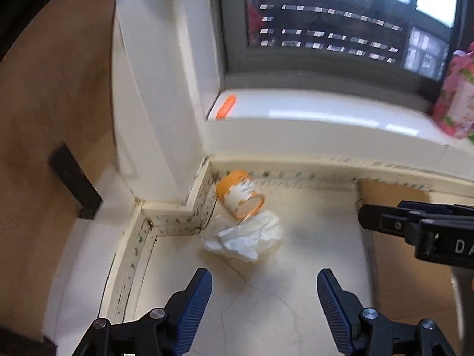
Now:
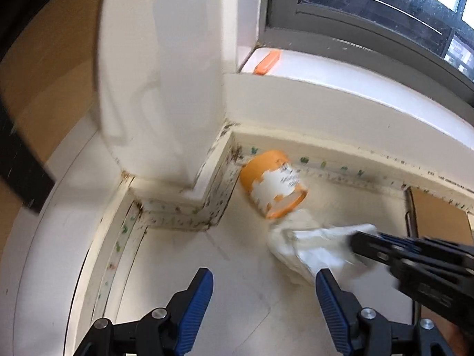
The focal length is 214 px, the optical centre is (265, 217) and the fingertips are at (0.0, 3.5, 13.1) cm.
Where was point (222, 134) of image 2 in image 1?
[202, 164]
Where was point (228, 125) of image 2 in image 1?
[206, 157]
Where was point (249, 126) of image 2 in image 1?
[221, 155]
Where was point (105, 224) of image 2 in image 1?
[126, 236]
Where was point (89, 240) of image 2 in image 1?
[116, 246]
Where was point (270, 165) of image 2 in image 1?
[233, 181]
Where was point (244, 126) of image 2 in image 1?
[218, 156]
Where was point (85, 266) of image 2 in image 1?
[113, 264]
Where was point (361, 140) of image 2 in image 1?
[309, 150]
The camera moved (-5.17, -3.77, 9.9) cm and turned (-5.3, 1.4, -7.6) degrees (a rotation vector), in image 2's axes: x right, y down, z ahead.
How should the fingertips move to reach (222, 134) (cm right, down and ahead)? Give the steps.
Same point in image 1: (202, 164)
Lens distortion: small
Corrected for the turn = (202, 164) rotated by (5.3, -1.4, 7.6) degrees = (204, 133)
Parallax in x = 204 − 222 = -18 px
Pixels from centre = 204 − 265 = -61 px
Depth = (focal length × move right − pixels from centre × move ahead) ÷ parallax = (214 × (-5.17) − (-61) × 9.9) ÷ (-18) = (-1106.38 − (-603.9)) ÷ (-18) = -502.48 ÷ (-18) = 27.9 cm
Right of the camera ≈ -6.1 cm
Down from the camera ≈ -11.7 cm
From the fingertips = (right, down, depth) − fingertips = (-6.1, -11.7, 27.9) − (0.0, 3.5, 13.1) = (-6.1, -15.2, 14.8) cm
Would the fingertips close on that exact spot? no
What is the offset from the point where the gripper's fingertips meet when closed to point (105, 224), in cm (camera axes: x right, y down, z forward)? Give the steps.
Same point in image 1: (126, 236)
Lens distortion: noticeable, but triangulation still works here
Corrected for the turn = (126, 236) rotated by (5.3, -1.4, 7.6) degrees = (118, 197)
Parallax in y = 197 − 224 = -27 px
Pixels from centre = 197 − 217 = -20 px
Depth = (focal length × move down − pixels from centre × move ahead) ÷ parallax = (214 × (-3.77) − (-20) × 9.9) ÷ (-27) = (-806.78 − (-198)) ÷ (-27) = -608.78 ÷ (-27) = 22.5 cm
Right of the camera ≈ -21.2 cm
Down from the camera ≈ 0.9 cm
From the fingertips = (right, down, depth) − fingertips = (-21.2, 0.9, 22.5) − (0.0, 3.5, 13.1) = (-21.2, -2.6, 9.4) cm
Would the fingertips close on that exact spot? no
